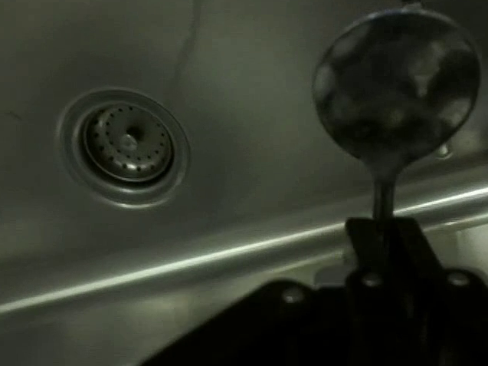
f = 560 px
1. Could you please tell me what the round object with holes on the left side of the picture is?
It is a metal drain strainer.
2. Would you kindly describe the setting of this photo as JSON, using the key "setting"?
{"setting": "a dimly lit metal sink"}
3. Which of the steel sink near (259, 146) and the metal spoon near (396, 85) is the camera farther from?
The steel sink sits farther back.
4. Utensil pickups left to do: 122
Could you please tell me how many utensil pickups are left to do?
122 pickups
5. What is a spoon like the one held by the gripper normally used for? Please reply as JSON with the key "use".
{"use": "scooping, stirring or serving food"}
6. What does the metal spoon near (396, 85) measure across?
Roughly 4.2 centimetres.
